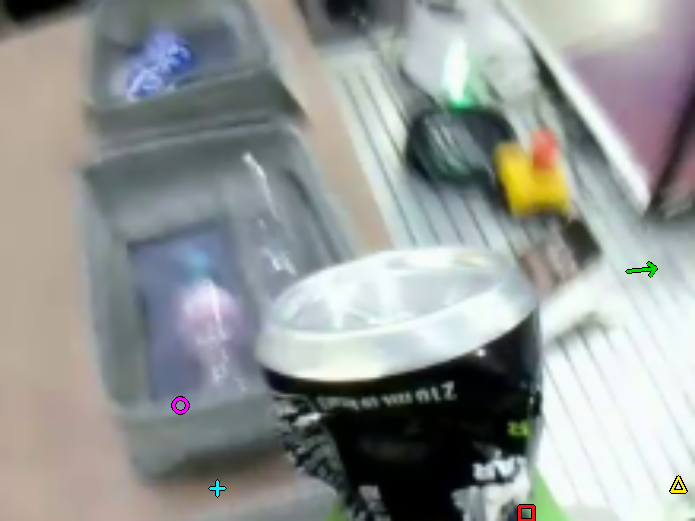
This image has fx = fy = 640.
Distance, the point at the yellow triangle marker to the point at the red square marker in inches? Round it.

24

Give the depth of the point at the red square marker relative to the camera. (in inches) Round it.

4

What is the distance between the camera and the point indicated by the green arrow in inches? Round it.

30

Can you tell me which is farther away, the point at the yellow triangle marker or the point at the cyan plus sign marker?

point at the yellow triangle marker

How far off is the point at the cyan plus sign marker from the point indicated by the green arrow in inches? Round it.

24

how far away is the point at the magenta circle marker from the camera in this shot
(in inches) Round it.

16

